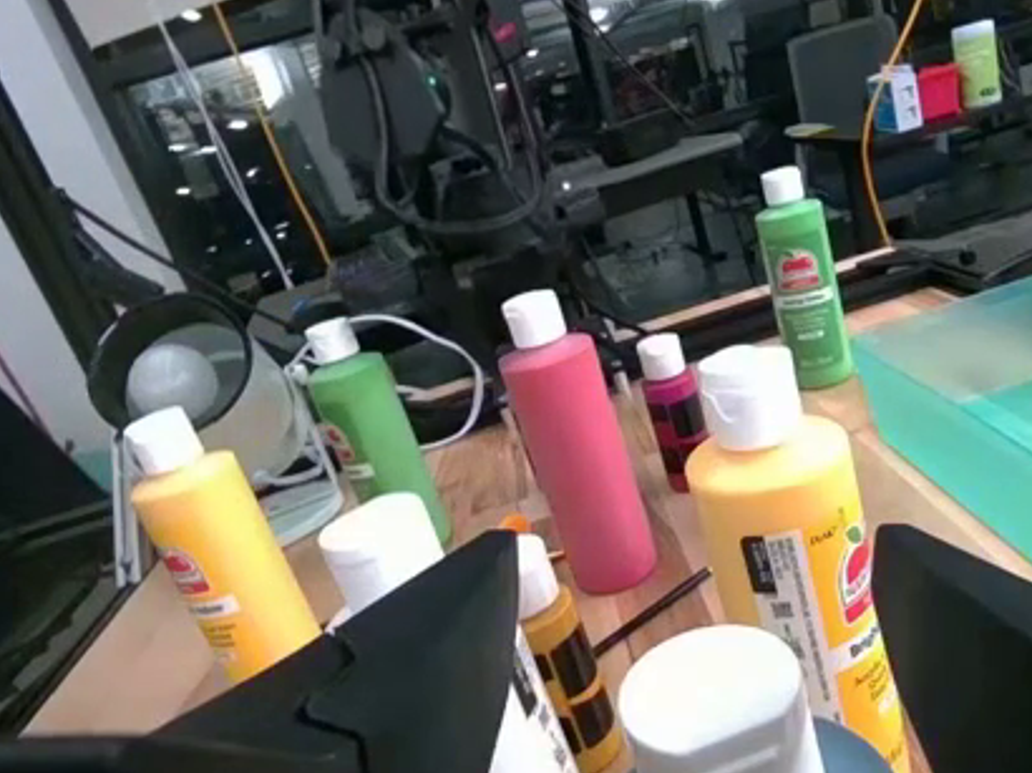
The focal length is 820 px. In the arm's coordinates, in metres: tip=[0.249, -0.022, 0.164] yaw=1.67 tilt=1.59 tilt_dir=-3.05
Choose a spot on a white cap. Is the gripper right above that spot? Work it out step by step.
White cap: at (713, 713)
Where the gripper would land: (769, 747)
Error right in the image ≈ -0.006 m
Error up in the image ≈ 0.006 m
Image right, in the arm's axes = (cos(yaw), sin(yaw)) = (cos(1.67), sin(1.67)) = (-0.099, 0.995)
Image up, in the arm's axes = (-sin(yaw), cos(yaw)) = (-0.995, -0.099)
Move = error right * image right + error up * image up = -0.006 * (-0.099, 0.995) + 0.006 * (-0.995, -0.099) = (-0.005, -0.007) m
Target = tip + move = (0.249, -0.022) + (-0.005, -0.007) = (0.244, -0.029) m
Distance to move = sqrt((-0.005)^2 + (-0.007)^2) = 0.009 m
Lined up (within 0.02 m)? 0.009 < 0.02, so yes
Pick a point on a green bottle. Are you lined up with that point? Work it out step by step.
Green bottle: at (368, 429)
Where the gripper would land: (769, 747)
Error right in the image ≈ -0.202 m
Error up in the image ≈ 0.380 m
Image right, in the arm's axes = (cos(yaw), sin(yaw)) = (cos(1.67), sin(1.67)) = (-0.099, 0.995)
Image up, in the arm's axes = (-sin(yaw), cos(yaw)) = (-0.995, -0.099)
Move = error right * image right + error up * image up = -0.202 * (-0.099, 0.995) + 0.380 * (-0.995, -0.099) = (-0.358, -0.239) m
Target = tip + move = (0.249, -0.022) + (-0.358, -0.239) = (-0.109, -0.261) m
Distance to move = sqrt((-0.358)^2 + (-0.239)^2) = 0.430 m
Lined up (within 0.02 m)? 0.430 >= 0.02, so no
